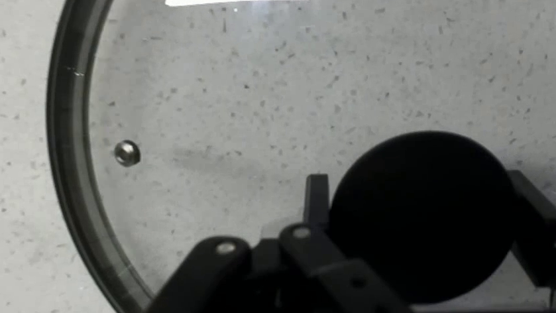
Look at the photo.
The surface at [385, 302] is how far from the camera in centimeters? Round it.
9
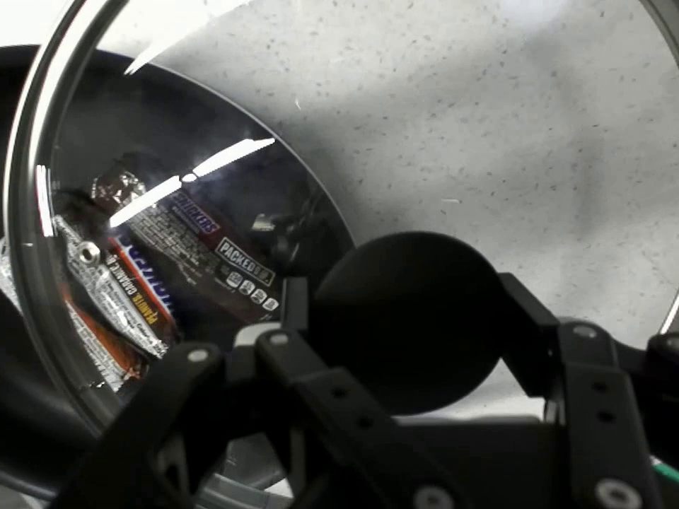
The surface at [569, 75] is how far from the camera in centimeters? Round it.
27
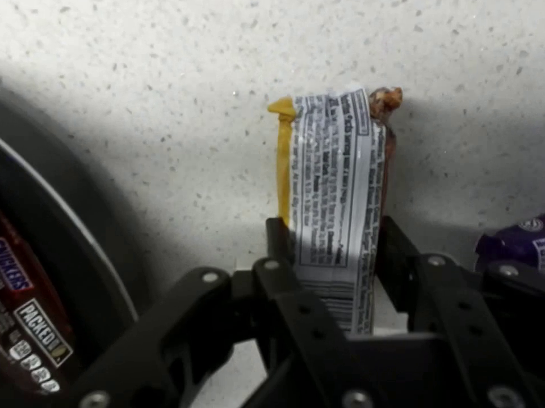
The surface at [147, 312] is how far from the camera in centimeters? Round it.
10
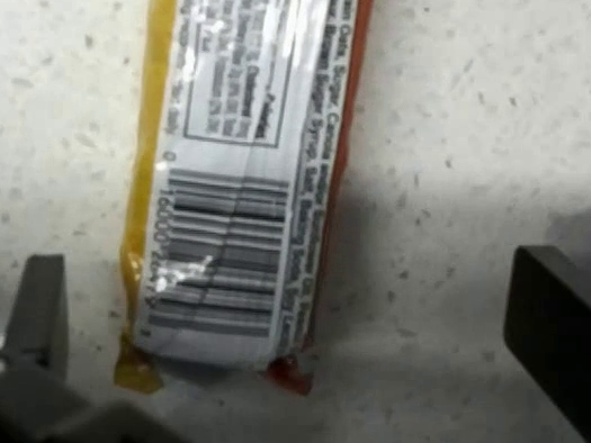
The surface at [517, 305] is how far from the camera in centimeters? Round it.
17
